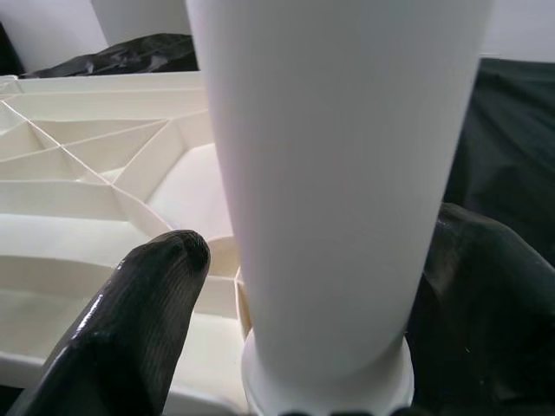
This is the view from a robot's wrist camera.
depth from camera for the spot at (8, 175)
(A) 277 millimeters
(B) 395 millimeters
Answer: A
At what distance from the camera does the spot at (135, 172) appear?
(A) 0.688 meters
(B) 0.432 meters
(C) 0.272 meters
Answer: C
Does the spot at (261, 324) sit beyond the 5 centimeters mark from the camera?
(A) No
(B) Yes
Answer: B
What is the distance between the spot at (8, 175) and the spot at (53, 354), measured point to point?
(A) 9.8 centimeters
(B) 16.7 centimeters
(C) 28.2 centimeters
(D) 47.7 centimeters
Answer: C
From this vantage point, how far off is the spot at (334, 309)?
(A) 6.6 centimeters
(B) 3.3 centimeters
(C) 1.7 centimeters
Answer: A
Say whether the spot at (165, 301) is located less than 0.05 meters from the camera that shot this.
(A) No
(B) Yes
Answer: A
